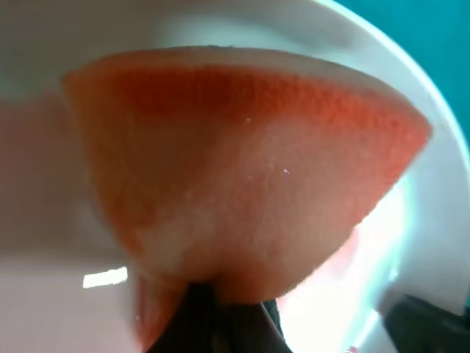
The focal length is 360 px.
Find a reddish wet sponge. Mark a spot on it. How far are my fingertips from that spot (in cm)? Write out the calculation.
Where the fingertips would meet: pixel (216, 289), depth ≈ 9.5 cm
Reddish wet sponge: pixel (253, 144), depth ≈ 8.7 cm
Forward = object depth - fingertip depth = 8.7 - 9.5 = -0.8 cm
Right of the fingertips ≈ 0.9 cm
Down from the fingertips ≈ -3.8 cm
Total distance = sqrt(forward^2 + right^2 + down^2) = sqrt((-0.8)^2 + 0.9^2 + (-3.8)^2) = 4.0 cm
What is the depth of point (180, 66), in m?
0.081
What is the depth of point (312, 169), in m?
0.093
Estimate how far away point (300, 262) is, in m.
0.102
